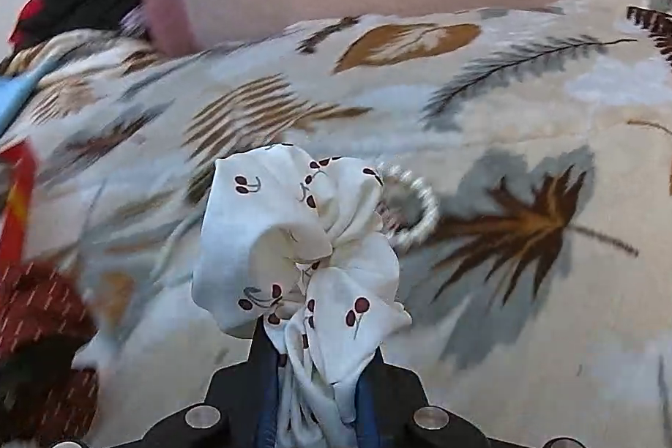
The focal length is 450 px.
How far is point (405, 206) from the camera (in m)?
0.25
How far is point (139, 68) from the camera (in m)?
0.61
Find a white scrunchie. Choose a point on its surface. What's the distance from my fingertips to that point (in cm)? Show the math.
Where the fingertips would meet: at (313, 338), depth: about 12.9 cm
White scrunchie: at (294, 249), depth: about 10.8 cm
Forward = object depth - fingertip depth = 10.8 - 12.9 = -2.1 cm
Right of the fingertips: about -0.5 cm
Down from the fingertips: about -2.8 cm
Distance = sqrt(forward^2 + right^2 + down^2) = sqrt((-2.1)^2 + (-0.5)^2 + (-2.8)^2) = 3.5 cm
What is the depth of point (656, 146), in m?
0.22
